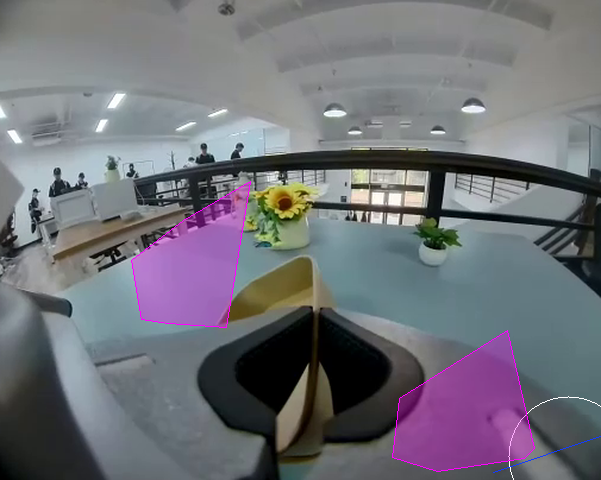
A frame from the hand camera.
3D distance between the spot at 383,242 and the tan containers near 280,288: 37 cm
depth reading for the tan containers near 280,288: 20 cm
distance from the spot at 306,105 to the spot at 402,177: 386 cm
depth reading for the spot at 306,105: 472 cm
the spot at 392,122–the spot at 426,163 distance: 601 cm
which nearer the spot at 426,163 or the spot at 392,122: The spot at 426,163
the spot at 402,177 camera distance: 499 cm
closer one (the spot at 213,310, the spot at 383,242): The spot at 213,310
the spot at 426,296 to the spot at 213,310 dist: 36 cm
